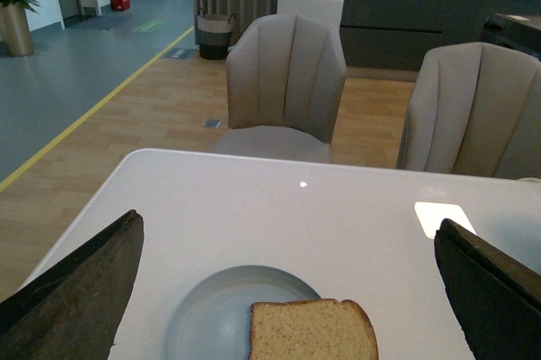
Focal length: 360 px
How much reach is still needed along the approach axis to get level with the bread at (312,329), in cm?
Around 16.9 centimetres forward.
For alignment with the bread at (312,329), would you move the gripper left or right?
Looks like right.
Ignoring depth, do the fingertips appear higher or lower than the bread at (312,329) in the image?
The fingertips are higher in the image.
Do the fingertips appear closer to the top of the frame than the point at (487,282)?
Yes.
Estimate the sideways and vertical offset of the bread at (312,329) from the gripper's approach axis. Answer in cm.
Move 5.6 centimetres right and 30.6 centimetres down.
